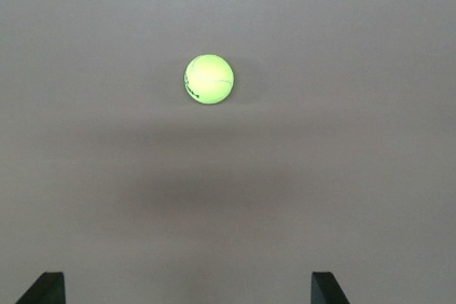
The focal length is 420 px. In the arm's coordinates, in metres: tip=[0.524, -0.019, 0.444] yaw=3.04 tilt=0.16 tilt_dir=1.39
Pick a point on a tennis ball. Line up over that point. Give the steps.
Tennis ball: pixel (208, 78)
Going straight down, the gripper lands at: (211, 94)
Error right in the image ≈ -0.003 m
Error up in the image ≈ 0.022 m
Image right, in the arm's axes = (cos(yaw), sin(yaw)) = (cos(3.04), sin(3.04)) = (-0.995, 0.101)
Image up, in the arm's axes = (-sin(yaw), cos(yaw)) = (-0.101, -0.995)
Move = error right × image right + error up × image up = -0.003 × (-0.995, 0.101) + 0.022 × (-0.101, -0.995) = (0.001, -0.022) m
New position = tip + move = (0.524, -0.019) + (0.001, -0.022) = (0.525, -0.041) m
Length of the move = √(0.001² + (-0.022)²) = 0.022 m
Already lined up (within 0.02 m)? 0.022 ≥ 0.02, so no
